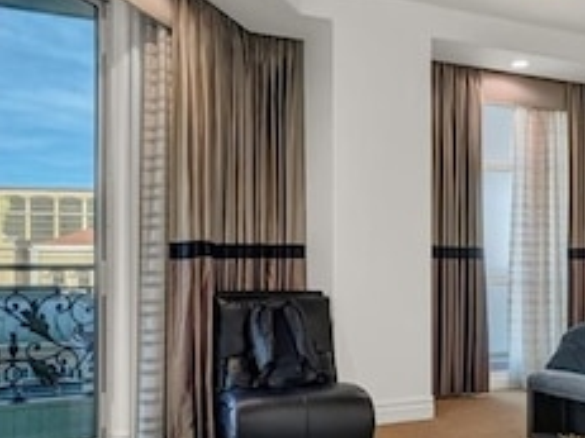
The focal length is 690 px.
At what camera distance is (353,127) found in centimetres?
451

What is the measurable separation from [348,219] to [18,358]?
2123mm

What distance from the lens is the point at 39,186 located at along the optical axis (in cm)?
343

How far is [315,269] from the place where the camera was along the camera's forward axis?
4.54 meters

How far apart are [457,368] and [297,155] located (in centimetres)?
213

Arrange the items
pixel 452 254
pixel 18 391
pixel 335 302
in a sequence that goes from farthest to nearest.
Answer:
pixel 452 254, pixel 335 302, pixel 18 391

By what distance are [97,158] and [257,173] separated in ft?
3.43

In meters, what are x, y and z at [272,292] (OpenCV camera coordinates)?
(-0.12, 0.45, 4.15)

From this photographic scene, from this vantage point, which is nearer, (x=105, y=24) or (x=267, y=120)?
(x=105, y=24)

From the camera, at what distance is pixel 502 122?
5.98 metres

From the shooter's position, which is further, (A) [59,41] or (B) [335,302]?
(B) [335,302]

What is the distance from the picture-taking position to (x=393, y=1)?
471 cm

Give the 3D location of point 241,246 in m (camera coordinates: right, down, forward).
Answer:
(-0.31, 0.18, 4.29)

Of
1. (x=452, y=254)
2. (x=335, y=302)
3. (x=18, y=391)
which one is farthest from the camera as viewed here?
(x=452, y=254)

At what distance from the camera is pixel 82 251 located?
3659 mm

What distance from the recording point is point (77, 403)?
3621 millimetres

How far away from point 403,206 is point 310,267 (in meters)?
0.75

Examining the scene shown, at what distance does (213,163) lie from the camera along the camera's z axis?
13.6 ft

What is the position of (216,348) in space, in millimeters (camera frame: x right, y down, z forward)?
(-426, 743, 3912)

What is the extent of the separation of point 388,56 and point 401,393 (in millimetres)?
2231

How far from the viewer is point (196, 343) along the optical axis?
3.93m

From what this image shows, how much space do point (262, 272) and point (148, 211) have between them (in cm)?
90

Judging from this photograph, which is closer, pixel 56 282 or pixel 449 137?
pixel 56 282
